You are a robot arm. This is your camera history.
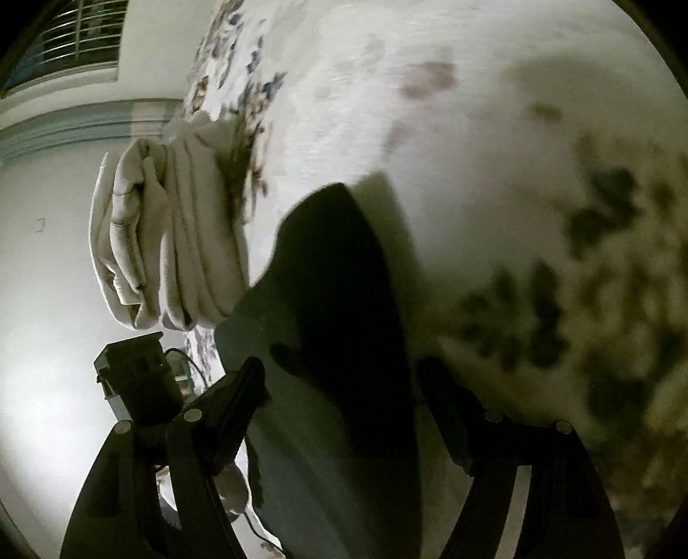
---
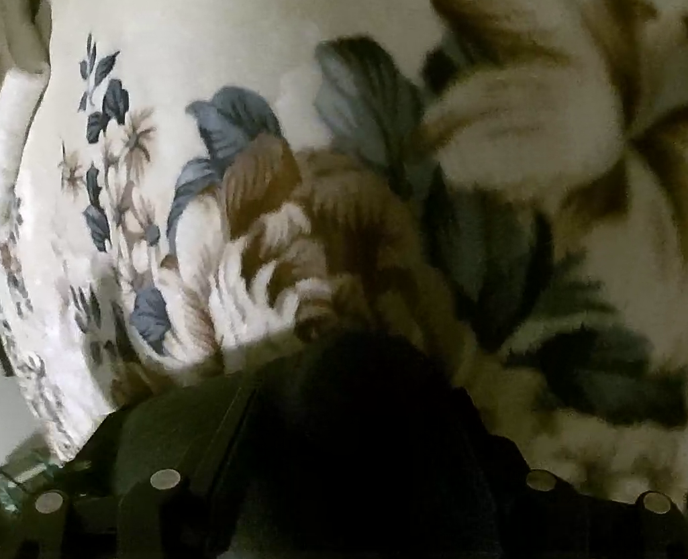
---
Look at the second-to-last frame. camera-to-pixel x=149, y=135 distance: 1.26 meters.
